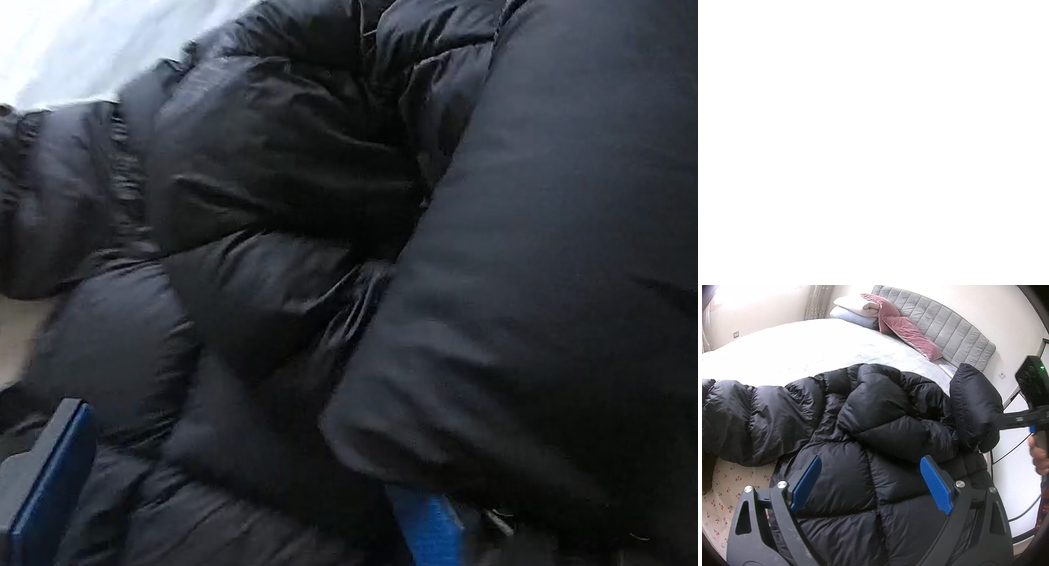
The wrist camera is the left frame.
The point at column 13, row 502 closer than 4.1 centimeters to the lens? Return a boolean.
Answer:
False
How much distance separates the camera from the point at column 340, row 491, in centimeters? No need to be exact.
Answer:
Approximately 23 centimeters
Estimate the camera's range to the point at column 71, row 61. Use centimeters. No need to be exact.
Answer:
Approximately 51 centimeters
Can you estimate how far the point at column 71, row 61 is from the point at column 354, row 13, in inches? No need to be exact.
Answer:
Approximately 18 inches
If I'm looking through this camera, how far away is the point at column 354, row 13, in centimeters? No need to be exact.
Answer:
Approximately 23 centimeters
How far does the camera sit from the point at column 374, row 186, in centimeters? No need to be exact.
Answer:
Approximately 24 centimeters
